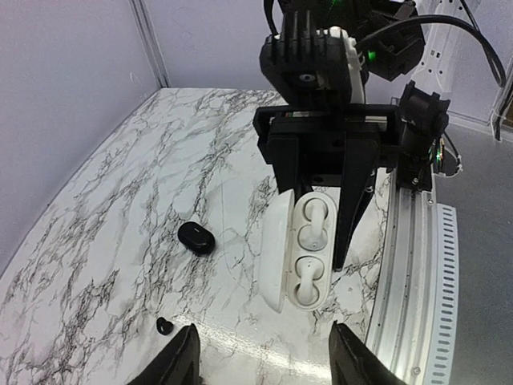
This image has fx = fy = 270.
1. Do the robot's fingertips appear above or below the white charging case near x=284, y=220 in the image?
In the image, the robot's fingertips are below the white charging case near x=284, y=220.
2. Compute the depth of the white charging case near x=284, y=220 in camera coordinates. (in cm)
Depth: 13.4 centimetres.
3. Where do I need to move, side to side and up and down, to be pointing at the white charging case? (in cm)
Shift 1.0 centimetres right and 2.1 centimetres up.
